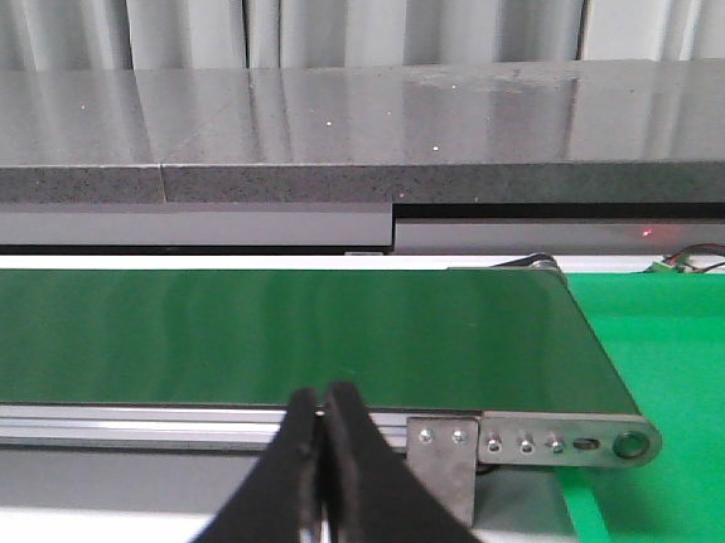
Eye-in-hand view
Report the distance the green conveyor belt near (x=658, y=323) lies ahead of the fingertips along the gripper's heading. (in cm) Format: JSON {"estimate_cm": 34.0}
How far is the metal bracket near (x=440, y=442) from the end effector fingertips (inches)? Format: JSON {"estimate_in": 7.8}
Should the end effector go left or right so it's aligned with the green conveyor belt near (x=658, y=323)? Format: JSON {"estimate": "right"}
